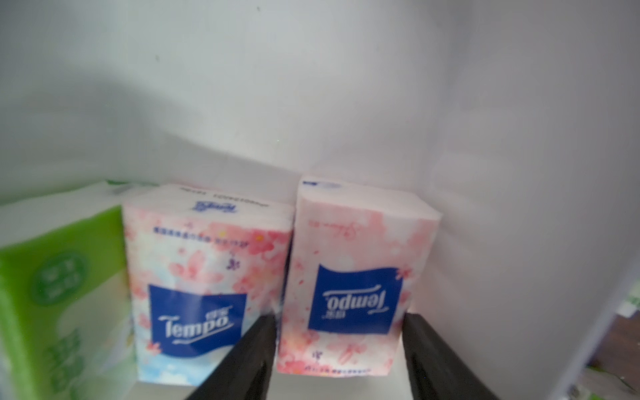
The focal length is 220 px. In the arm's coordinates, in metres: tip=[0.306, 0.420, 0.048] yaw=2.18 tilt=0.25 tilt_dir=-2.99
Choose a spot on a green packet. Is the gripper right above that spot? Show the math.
Green packet: at (65, 302)
Spot straight below the gripper: (337, 331)
Offset right in the picture: about -0.078 m
Offset up in the picture: about 0.034 m
Picture right, in the arm's axes = (cos(yaw), sin(yaw)) = (cos(2.18), sin(2.18)) = (-0.572, 0.820)
Picture up, in the arm's axes = (-sin(yaw), cos(yaw)) = (-0.820, -0.572)
Move = offset right * picture right + offset up * picture up = -0.078 * (-0.572, 0.820) + 0.034 * (-0.820, -0.572) = (0.017, -0.083) m
Goal = tip + move = (0.306, 0.420) + (0.017, -0.083) = (0.323, 0.337) m
Length of the move = sqrt(0.017^2 + (-0.083)^2) = 0.085 m
Lined up (within 0.02 m)? 0.085 >= 0.02, so no
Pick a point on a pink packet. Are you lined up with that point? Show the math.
Pink packet: at (365, 229)
Spot straight below the gripper: (337, 331)
Offset right in the picture: about 0.007 m
Offset up in the picture: about 0.045 m
Picture right, in the arm's axes = (cos(yaw), sin(yaw)) = (cos(2.18), sin(2.18)) = (-0.572, 0.820)
Picture up, in the arm's axes = (-sin(yaw), cos(yaw)) = (-0.820, -0.572)
Move = offset right * picture right + offset up * picture up = 0.007 * (-0.572, 0.820) + 0.045 * (-0.820, -0.572) = (-0.041, -0.020) m
Goal = tip + move = (0.306, 0.420) + (-0.041, -0.020) = (0.265, 0.400) m
Length of the move = sqrt((-0.041)^2 + (-0.020)^2) = 0.046 m
Lined up (within 0.02 m)? 0.046 >= 0.02, so no
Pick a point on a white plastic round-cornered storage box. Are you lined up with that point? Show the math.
White plastic round-cornered storage box: at (250, 120)
Spot straight below the gripper: (337, 331)
Offset right in the picture: about -0.035 m
Offset up in the picture: about 0.081 m
Picture right, in the arm's axes = (cos(yaw), sin(yaw)) = (cos(2.18), sin(2.18)) = (-0.572, 0.820)
Picture up, in the arm's axes = (-sin(yaw), cos(yaw)) = (-0.820, -0.572)
Move = offset right * picture right + offset up * picture up = -0.035 * (-0.572, 0.820) + 0.081 * (-0.820, -0.572) = (-0.046, -0.075) m
Goal = tip + move = (0.306, 0.420) + (-0.046, -0.075) = (0.260, 0.345) m
Length of the move = sqrt((-0.046)^2 + (-0.075)^2) = 0.088 m
Lined up (within 0.02 m)? 0.088 >= 0.02, so no
